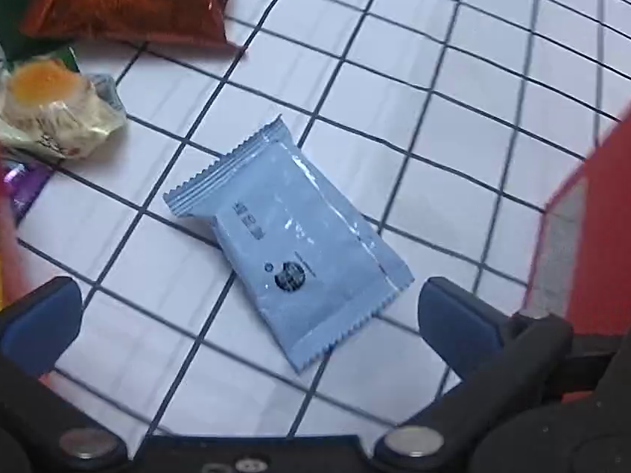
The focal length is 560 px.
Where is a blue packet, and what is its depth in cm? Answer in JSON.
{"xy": [287, 235], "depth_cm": 21.0}
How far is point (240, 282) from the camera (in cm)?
21.9
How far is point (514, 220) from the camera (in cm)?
23.2
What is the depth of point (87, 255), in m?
0.22
